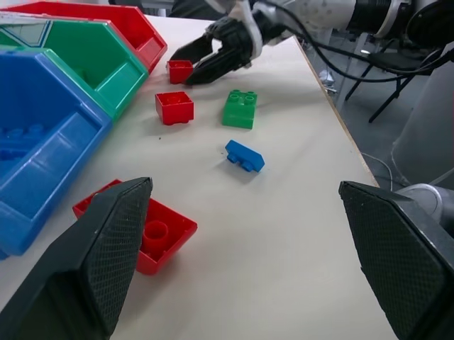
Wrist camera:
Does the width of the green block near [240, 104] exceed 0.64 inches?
Yes.
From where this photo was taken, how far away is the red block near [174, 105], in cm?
Depth: 26.8 centimeters.
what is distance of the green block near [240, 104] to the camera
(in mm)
The depth is 279 millimeters.
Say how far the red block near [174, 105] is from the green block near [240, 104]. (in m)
That's roughly 0.065 meters.
